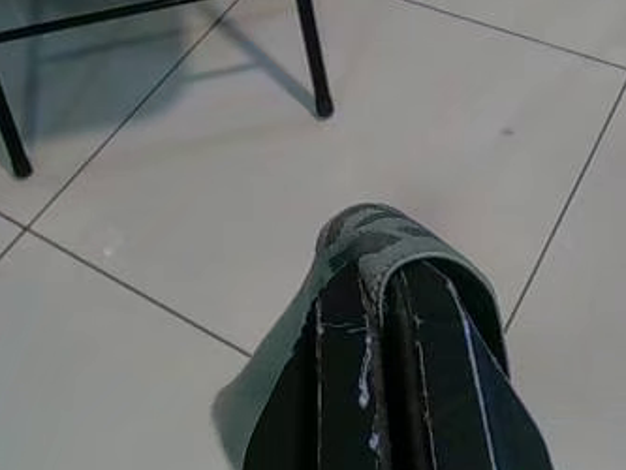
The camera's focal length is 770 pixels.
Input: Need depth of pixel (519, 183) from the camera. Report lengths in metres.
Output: Estimated at 0.862 metres.
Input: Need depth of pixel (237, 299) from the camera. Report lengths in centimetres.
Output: Its depth is about 82.7 centimetres.
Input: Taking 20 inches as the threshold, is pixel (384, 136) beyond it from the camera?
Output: yep
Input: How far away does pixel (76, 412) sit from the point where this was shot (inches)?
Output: 31.0 inches, roughly.
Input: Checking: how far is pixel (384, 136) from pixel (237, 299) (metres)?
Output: Just about 0.261 metres.
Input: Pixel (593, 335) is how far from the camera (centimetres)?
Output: Its depth is about 77.3 centimetres.
